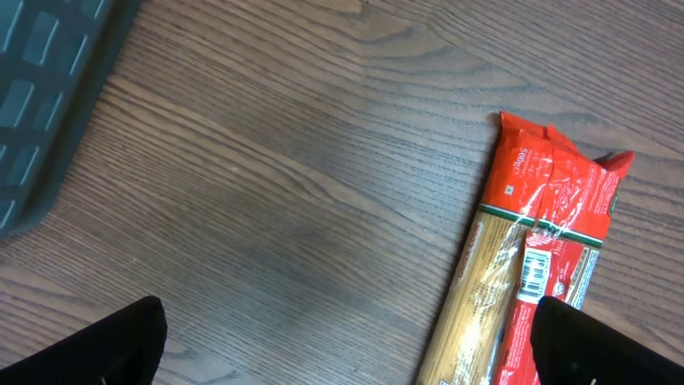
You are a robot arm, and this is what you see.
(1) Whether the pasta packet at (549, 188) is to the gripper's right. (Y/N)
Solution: Y
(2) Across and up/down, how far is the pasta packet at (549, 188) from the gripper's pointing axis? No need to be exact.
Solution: right 13 centimetres, down 2 centimetres
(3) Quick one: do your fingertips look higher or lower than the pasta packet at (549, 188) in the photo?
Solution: lower
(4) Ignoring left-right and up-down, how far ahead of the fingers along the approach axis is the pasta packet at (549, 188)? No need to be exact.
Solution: ~12 centimetres
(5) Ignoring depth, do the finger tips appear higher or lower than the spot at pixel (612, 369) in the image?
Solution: higher
